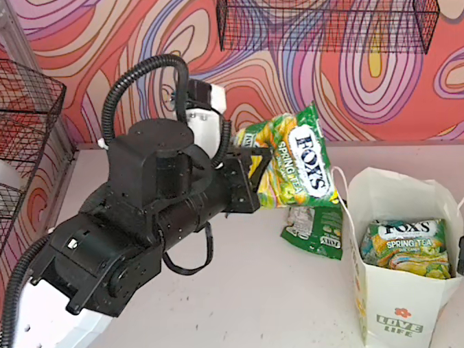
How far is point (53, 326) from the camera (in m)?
0.396
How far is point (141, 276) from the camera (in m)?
0.441
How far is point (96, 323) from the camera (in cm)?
41.9
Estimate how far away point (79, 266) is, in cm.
41.1
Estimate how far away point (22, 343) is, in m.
0.396
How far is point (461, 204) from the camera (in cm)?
75.7
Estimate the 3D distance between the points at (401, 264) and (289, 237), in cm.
30.5
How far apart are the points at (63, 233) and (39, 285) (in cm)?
4.6
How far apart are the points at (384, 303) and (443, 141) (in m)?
0.629
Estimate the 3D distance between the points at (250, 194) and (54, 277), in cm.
20.5
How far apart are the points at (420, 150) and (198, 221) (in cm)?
85.3
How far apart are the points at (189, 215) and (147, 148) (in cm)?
9.5
